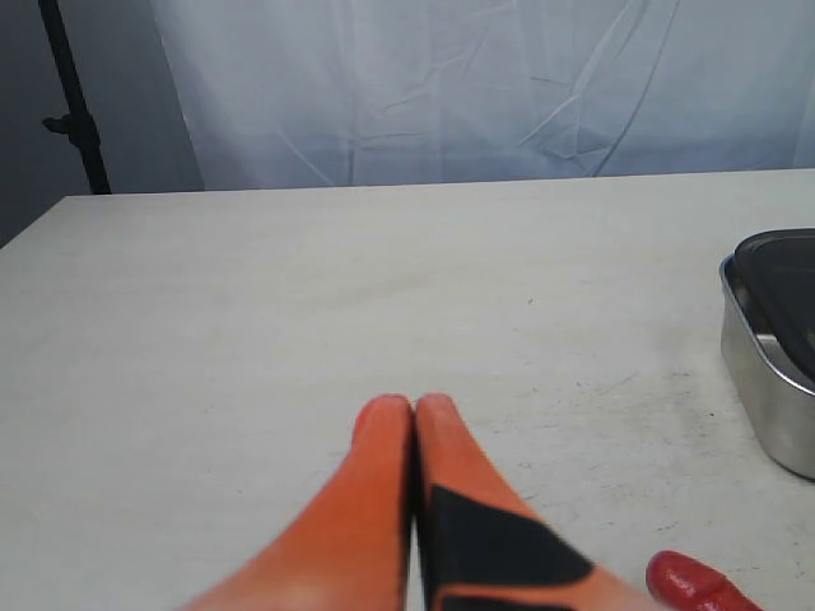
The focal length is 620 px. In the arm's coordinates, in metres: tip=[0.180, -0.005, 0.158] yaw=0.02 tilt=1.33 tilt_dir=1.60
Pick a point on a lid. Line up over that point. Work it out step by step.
Lid: pixel (773, 260)
Going straight down, the gripper lands: below the image
Gap right in the image ≈ 0.209 m
Gap up in the image ≈ 0.227 m
Image right, in the arm's axes = (cos(yaw), sin(yaw)) = (cos(0.02), sin(0.02)) = (1.000, 0.020)
Image up, in the arm's axes = (-sin(yaw), cos(yaw)) = (-0.020, 1.000)
Move = gap right × image right + gap up × image up = 0.209 × (1.000, 0.020) + 0.227 × (-0.020, 1.000) = (0.204, 0.231) m
New position = tip + move = (0.180, -0.005) + (0.204, 0.231) = (0.384, 0.226) m
Length of the move = √(0.204² + 0.231²) = 0.308 m
Already lined up (within 0.02 m)? 0.308 ≥ 0.02, so no
